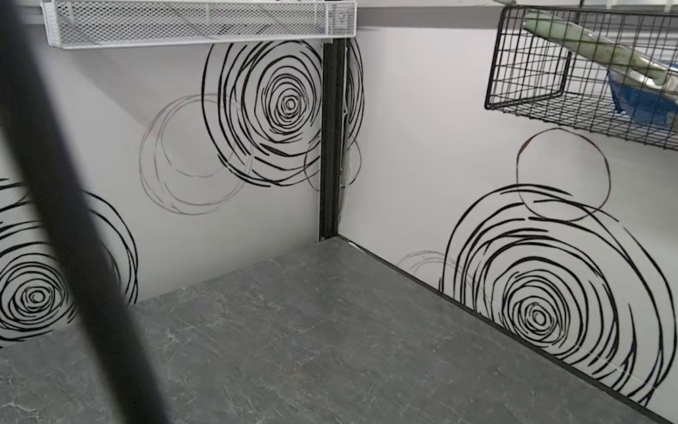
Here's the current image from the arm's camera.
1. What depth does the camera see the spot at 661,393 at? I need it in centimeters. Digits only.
57.0
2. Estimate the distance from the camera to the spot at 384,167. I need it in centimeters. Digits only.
86.0
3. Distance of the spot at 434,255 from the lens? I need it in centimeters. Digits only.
79.9
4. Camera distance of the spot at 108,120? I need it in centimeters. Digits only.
63.8
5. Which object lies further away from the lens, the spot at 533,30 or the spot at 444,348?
spot at 444,348
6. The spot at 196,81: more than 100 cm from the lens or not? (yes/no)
no
